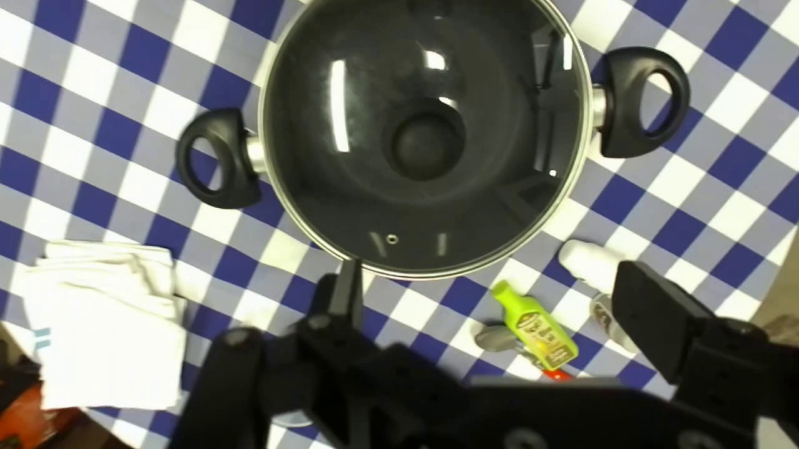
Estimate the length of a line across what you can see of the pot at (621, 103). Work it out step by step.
Real size ~ 37.1 cm
Opposite edges: (179, 139), (666, 139)
Size in the image = 666 - 179 = 487 px
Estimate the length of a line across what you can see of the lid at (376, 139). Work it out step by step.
Real size ~ 25.1 cm
Opposite edges: (264, 139), (585, 139)
Size in the image = 585 - 264 = 321 px
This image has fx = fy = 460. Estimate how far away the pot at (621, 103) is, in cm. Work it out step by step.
Distance = focal length * real size / size in the image = 460 * 37.1 / 487 = 35.0 cm
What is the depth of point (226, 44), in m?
0.435
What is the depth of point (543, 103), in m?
0.392
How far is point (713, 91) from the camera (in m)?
0.438
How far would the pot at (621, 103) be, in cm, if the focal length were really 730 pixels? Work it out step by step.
Distance = focal length * real size / size in the image = 730 * 37.1 / 487 = 55.6 cm
